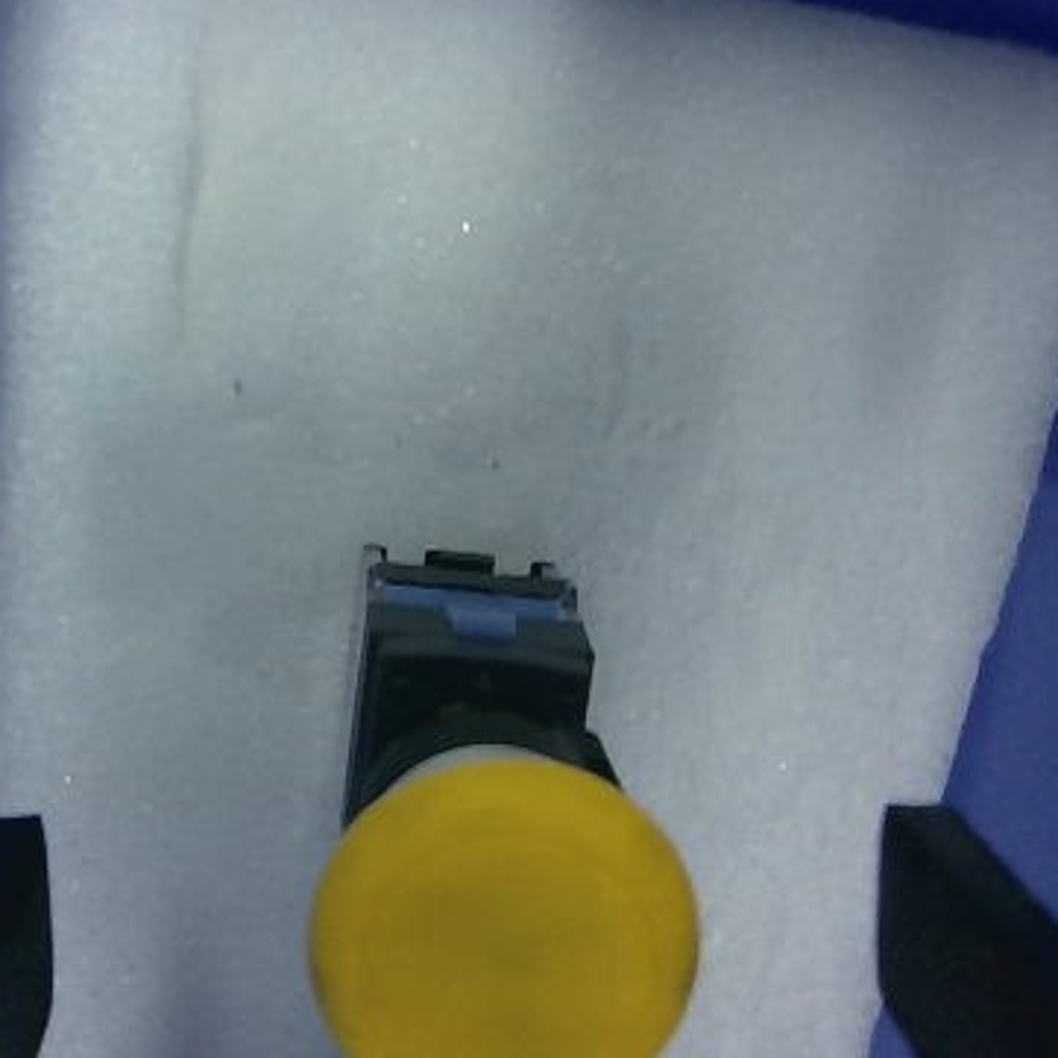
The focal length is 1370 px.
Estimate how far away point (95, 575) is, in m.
0.208
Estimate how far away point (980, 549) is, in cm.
20.6
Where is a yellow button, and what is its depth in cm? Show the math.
Position in the image: (505, 912)
Opposite edges: (315, 908), (693, 908)
Size in the image = 693 - 315 = 378 px
Actual size ≈ 3.6 cm
Distance = focal length × actual size / size in the image = 1370 × 3.6 / 378 = 13.0 cm
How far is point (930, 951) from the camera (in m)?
0.124
